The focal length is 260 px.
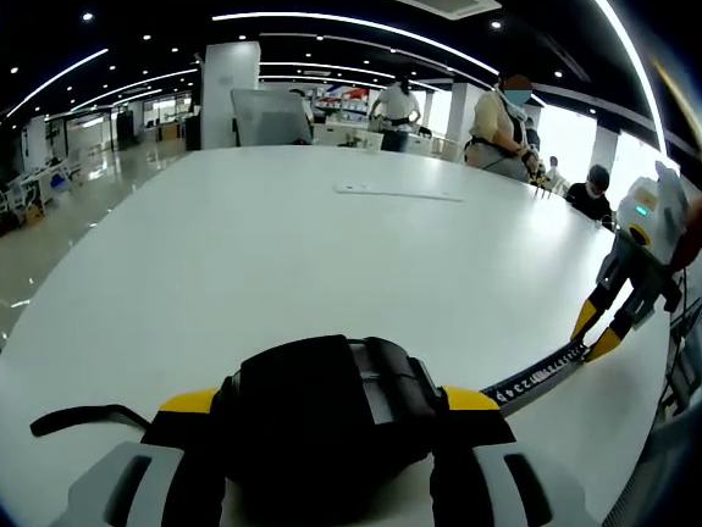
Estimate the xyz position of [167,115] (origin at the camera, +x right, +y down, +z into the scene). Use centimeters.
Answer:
(-355.1, -300.8, 351.9)

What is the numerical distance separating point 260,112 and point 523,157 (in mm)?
1453

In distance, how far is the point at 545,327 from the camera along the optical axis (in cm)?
22.3

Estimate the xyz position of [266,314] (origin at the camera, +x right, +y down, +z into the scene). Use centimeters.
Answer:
(-6.8, 4.1, 19.8)

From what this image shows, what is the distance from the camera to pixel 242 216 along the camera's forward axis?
0.344 m

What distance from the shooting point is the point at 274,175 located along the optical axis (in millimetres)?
553

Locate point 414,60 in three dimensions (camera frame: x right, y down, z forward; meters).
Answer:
(1.381, -4.228, 4.024)

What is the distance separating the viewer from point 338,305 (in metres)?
0.219

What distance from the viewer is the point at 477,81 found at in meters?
4.012

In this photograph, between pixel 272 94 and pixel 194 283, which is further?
pixel 272 94

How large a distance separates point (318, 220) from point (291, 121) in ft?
3.453

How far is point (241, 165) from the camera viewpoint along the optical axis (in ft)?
2.056

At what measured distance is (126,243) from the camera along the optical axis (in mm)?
252

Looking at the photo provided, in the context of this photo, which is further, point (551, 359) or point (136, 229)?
point (136, 229)

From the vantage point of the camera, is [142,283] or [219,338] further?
[142,283]

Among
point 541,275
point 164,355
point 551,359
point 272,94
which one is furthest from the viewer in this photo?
point 272,94

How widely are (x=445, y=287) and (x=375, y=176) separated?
452 mm

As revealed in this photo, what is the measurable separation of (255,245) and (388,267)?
15.2 centimetres

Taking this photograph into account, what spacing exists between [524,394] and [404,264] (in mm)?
190

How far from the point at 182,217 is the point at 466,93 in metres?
6.069

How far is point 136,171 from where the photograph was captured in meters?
2.809

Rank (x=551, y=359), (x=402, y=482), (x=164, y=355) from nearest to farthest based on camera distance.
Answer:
(x=402, y=482)
(x=164, y=355)
(x=551, y=359)

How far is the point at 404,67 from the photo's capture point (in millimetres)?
4577
